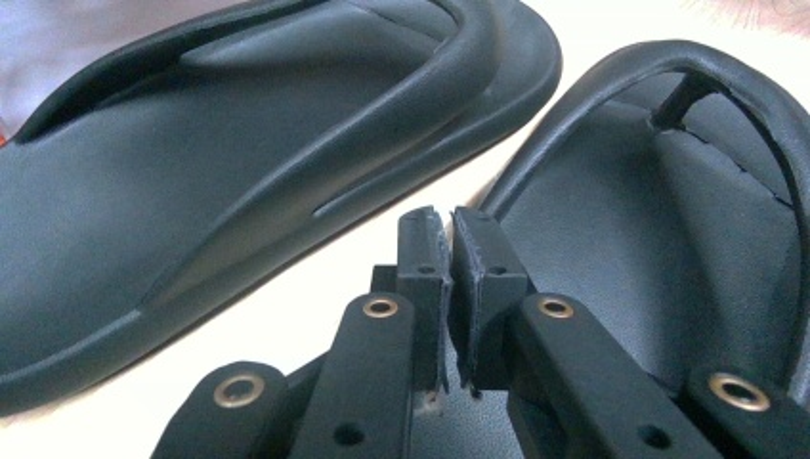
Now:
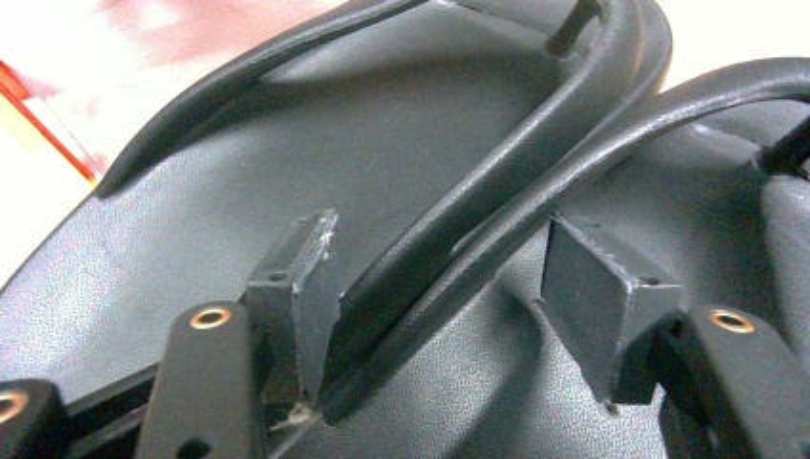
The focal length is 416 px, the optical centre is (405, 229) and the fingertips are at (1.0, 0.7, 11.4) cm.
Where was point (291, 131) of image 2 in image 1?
[200, 107]
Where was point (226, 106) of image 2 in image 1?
[144, 79]
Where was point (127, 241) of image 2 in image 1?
[35, 183]
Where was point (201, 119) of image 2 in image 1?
[119, 87]
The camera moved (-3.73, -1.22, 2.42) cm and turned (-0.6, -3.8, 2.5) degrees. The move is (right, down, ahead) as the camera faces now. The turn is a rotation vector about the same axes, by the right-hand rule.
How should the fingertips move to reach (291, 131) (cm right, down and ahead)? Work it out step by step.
Same point in image 1: (200, 107)
Lens distortion: small
With the camera's turn undone = (200, 107) rotated by (0.6, 3.8, -2.5) degrees = (228, 114)
Shift in x = 228 - 291 = -63 px
Pixels from centre = 228 - 405 = -177 px
Depth = (focal length × move right - pixels from centre × move ahead) / shift = (416 × (-3.73) - (-177) × 2.42) / (-63) = (-1551.68 - (-428.34)) / (-63) = -1123.34 / (-63) = 17.8 cm
Right of the camera = (x - centre x) × depth / focal length = (291 - 405) × 17.8 / 416 = -4.9 cm
Down from the camera = (y - centre y) × depth / focal length = (131 - 229) × 17.8 / 416 = -4.2 cm
From the fingertips = (right, down, depth) - fingertips = (-4.9, -4.2, 17.8) - (1.0, 0.7, 11.4) = (-5.9, -4.9, 6.4) cm
Between the fingers? no
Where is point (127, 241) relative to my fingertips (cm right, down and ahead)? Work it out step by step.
Same point in image 1: (35, 183)
Lens distortion: small
With the camera's turn undone = (35, 183) rotated by (0.6, 3.8, -2.5) degrees = (80, 196)
Shift in x = 80 - 127 = -47 px
Pixels from centre = 80 - 405 = -325 px
Depth = (focal length × move right - pixels from centre × move ahead) / shift = (416 × (-3.73) - (-325) × 2.42) / (-47) = (-1551.68 - (-786.5)) / (-47) = -765.18 / (-47) = 16.3 cm
Right of the camera = (x - centre x) × depth / focal length = (127 - 405) × 16.3 / 416 = -10.9 cm
Down from the camera = (y - centre y) × depth / focal length = (241 - 229) × 16.3 / 416 = 0.5 cm
From the fingertips = (right, down, depth) - fingertips = (-10.9, 0.5, 16.3) - (1.0, 0.7, 11.4) = (-11.9, -0.2, 4.9) cm
Between the fingers? no
